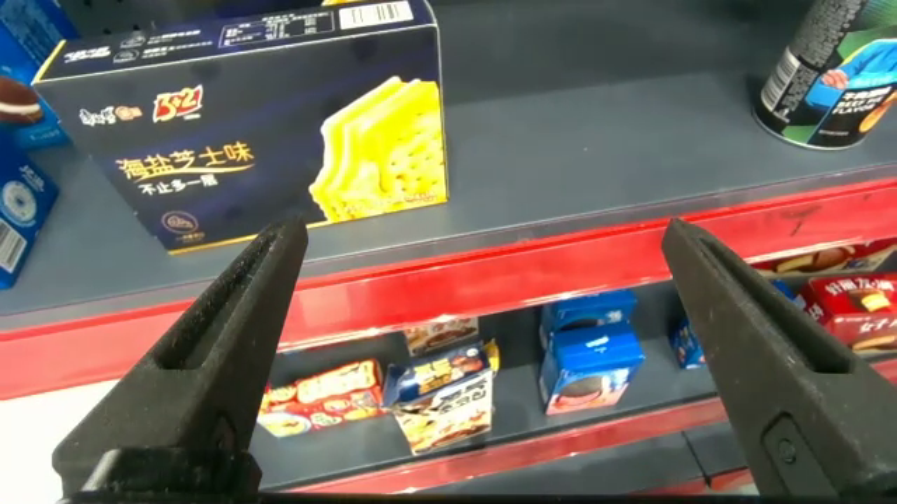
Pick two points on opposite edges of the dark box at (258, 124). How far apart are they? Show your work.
True size: about 16.3 cm
Opposite edges: (87, 152), (441, 95)
Size in the image = sqrt((441 - 87)^2 + (152 - 95)^2) = 359 px
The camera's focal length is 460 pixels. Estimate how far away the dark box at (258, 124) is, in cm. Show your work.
Depth = focal length * true size / size in the image = 460 * 16.3 / 359 = 20.9 cm
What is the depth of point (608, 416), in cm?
59.9
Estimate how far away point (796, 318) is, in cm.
8.9
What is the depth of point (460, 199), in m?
0.28
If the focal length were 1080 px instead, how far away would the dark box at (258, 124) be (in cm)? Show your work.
Depth = focal length * true size / size in the image = 1080 * 16.3 / 359 = 49.0 cm
